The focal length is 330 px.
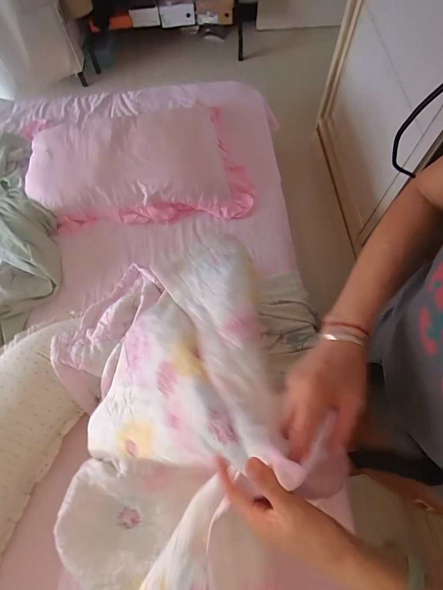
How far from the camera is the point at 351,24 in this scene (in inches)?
54.72

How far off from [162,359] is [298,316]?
508 mm

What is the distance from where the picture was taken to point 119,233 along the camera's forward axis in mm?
1072

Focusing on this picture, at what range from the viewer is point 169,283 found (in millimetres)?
717

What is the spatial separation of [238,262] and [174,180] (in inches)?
19.35

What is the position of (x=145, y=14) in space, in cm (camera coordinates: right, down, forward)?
(-40.4, -149.9, 176.6)

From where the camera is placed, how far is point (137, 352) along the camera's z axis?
0.61 m

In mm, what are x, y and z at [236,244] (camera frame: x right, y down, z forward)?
(33, -113, 741)

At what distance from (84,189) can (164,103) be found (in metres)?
0.55

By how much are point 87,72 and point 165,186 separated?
152.4cm

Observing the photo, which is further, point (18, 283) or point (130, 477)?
point (18, 283)

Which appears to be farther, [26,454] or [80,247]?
[80,247]

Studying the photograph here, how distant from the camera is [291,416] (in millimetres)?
325

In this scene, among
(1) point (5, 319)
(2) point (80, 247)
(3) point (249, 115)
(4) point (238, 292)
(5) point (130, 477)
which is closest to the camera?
(4) point (238, 292)

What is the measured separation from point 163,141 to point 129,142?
107 millimetres

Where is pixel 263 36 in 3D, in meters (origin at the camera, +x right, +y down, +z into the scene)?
(0.270, -1.655, 2.117)

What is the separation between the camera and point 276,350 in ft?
2.91

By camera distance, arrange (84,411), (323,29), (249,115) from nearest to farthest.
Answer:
(84,411) → (249,115) → (323,29)

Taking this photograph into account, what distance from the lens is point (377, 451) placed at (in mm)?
525

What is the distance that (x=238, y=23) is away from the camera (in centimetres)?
188.7

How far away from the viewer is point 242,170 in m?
1.14

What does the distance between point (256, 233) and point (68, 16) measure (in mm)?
1603

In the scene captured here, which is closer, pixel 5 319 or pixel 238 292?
pixel 238 292
